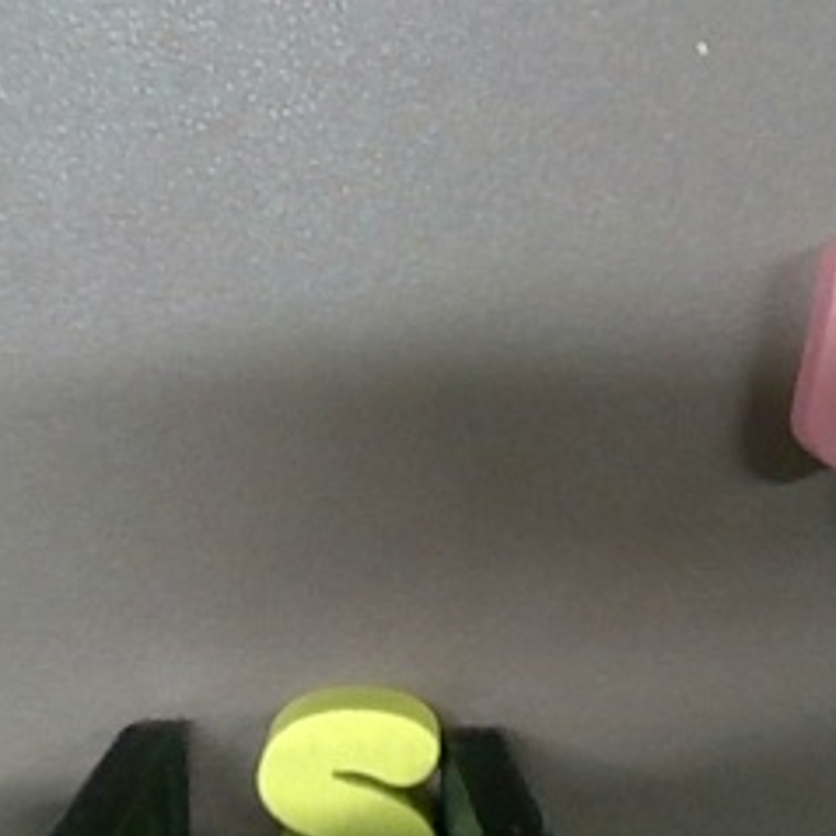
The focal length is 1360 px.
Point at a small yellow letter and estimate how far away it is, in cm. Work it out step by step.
Location: (351, 757)
Edge pixels: (267, 806), (424, 806)
Span in the image = 424 - 267 = 157 px
Real span ≈ 1.7 cm
Distance = focal length * real span / span in the image = 1360 * 1.7 / 157 = 14.7 cm
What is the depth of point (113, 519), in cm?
15.4
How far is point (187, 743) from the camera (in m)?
0.15
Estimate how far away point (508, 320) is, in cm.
15.2
